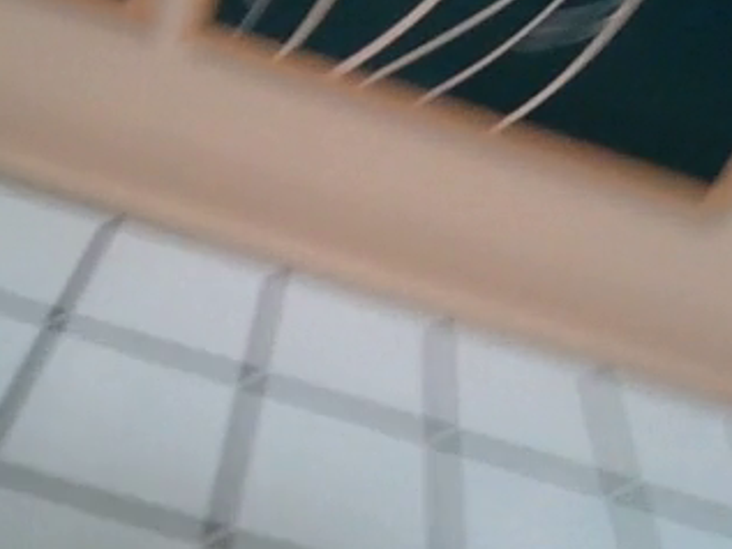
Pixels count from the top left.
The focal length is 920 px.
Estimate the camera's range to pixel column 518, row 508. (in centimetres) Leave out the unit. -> 44.0
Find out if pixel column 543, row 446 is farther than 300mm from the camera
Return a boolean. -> true
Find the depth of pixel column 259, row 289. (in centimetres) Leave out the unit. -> 51.2
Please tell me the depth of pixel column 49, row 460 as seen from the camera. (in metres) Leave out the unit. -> 0.366
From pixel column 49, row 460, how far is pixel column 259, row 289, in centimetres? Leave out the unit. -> 17.5
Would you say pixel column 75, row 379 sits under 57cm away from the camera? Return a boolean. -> true
